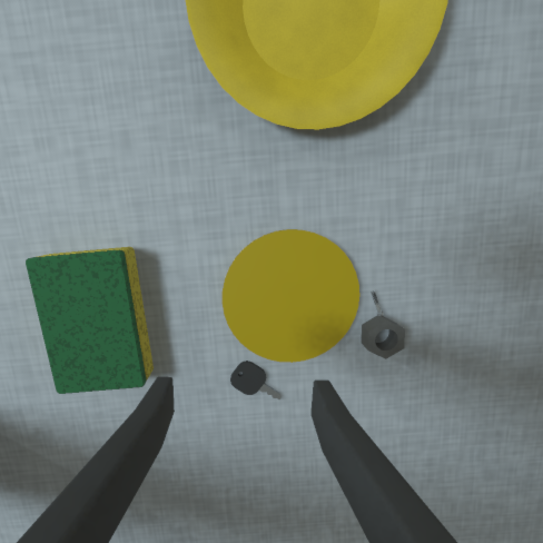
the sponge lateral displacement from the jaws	Left: 0.100 m.
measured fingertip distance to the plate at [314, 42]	0.207 m.
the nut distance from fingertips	0.152 m.
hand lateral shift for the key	Right: 0.006 m.
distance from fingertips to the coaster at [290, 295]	0.113 m.
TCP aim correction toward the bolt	Right: 0.096 m and up: 0.001 m.
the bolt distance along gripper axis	0.109 m.
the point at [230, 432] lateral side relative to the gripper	Left.
